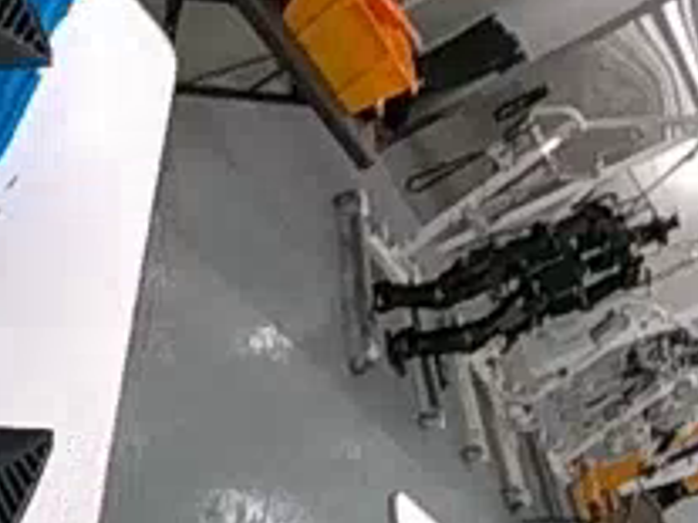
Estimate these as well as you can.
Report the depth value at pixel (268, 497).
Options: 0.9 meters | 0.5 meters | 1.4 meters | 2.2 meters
2.2 meters
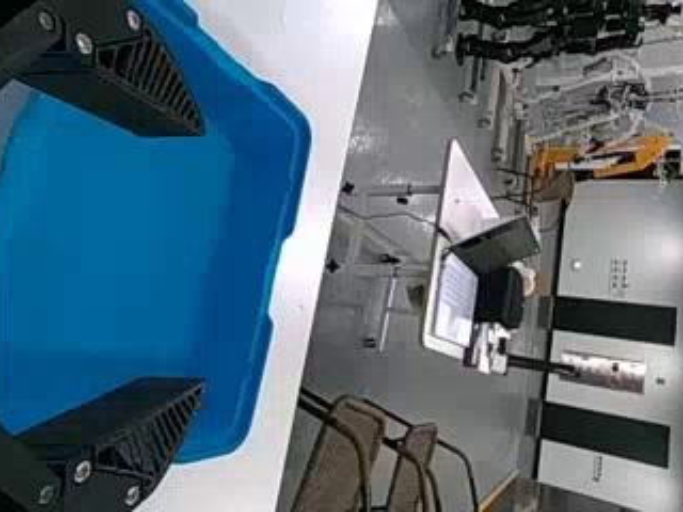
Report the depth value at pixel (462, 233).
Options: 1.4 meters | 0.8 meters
1.4 meters
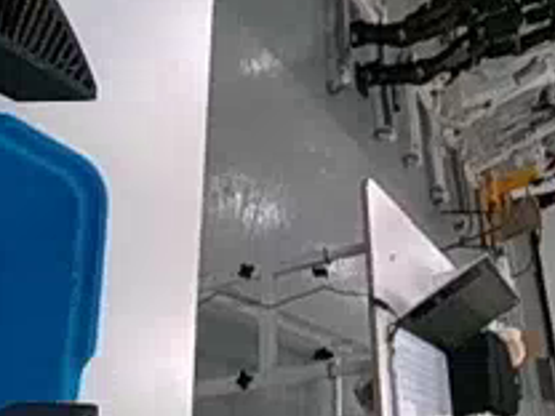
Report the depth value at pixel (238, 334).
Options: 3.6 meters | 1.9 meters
1.9 meters
